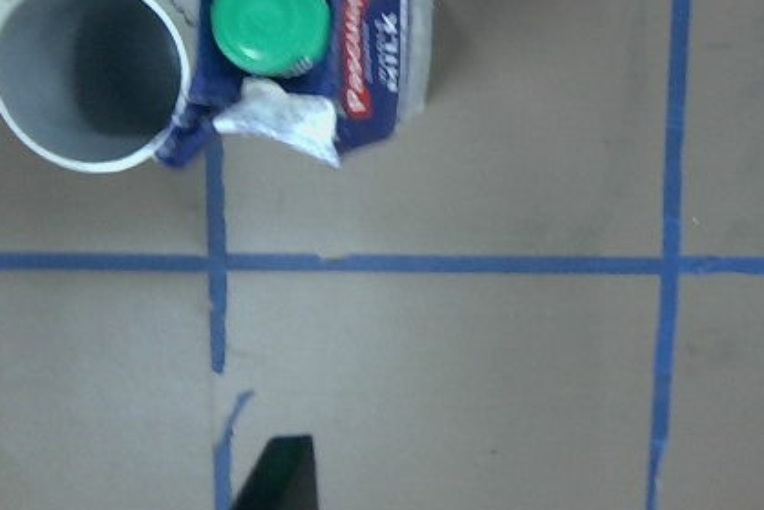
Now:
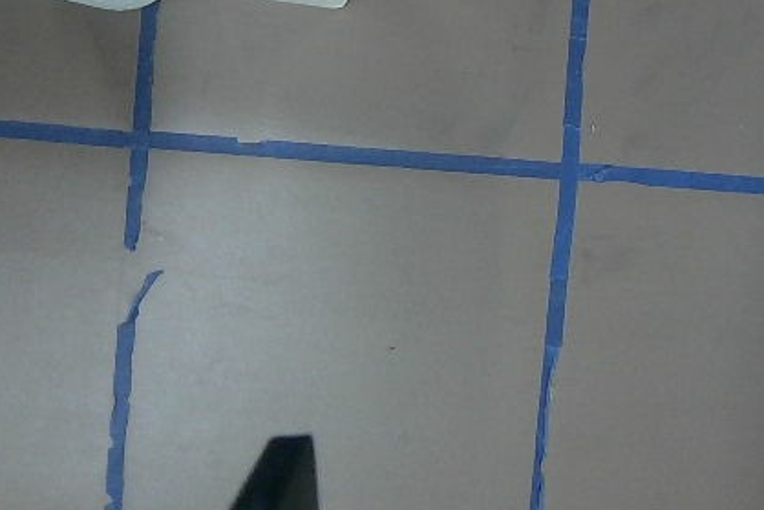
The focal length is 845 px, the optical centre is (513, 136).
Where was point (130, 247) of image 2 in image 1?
[218, 370]
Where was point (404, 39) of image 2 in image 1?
[488, 140]
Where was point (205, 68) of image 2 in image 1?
[278, 184]
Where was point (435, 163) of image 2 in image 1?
[528, 267]
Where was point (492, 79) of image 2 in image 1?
[584, 176]
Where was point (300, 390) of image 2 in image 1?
[404, 497]
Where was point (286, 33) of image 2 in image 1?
hidden
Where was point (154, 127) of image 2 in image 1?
[230, 249]
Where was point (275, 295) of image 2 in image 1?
[371, 408]
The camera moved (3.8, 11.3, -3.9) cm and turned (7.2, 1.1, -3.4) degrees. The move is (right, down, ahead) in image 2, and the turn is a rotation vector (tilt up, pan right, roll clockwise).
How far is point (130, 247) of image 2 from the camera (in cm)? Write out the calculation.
Same point in image 1: (218, 370)
Lens distortion: small
With the camera's turn undone = (218, 370) rotated by (-7.2, -1.1, 3.4) degrees = (169, 471)
Disparity in y = 471 − 247 = 224 px
Pixels from centre = 471 − 136 = 335 px
Depth = (focal length × move down − pixels from centre × move ahead) / disparity = (845 × 11.3 − 335 × (-3.9)) / 224 = (9548.5 − (-1306.5)) / 224 = 10855 / 224 = 48.5 cm
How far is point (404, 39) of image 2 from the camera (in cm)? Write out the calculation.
Same point in image 1: (488, 140)
Lens distortion: small
With the camera's turn undone = (488, 140) rotated by (-7.2, -1.1, 3.4) degrees = (468, 245)
Disparity in y = 245 − 39 = 206 px
Pixels from centre = 245 − 136 = 109 px
Depth = (focal length × move down − pixels from centre × move ahead) / disparity = (845 × 11.3 − 109 × (-3.9)) / 206 = (9548.5 − (-425.1)) / 206 = 9973.6 / 206 = 48.4 cm
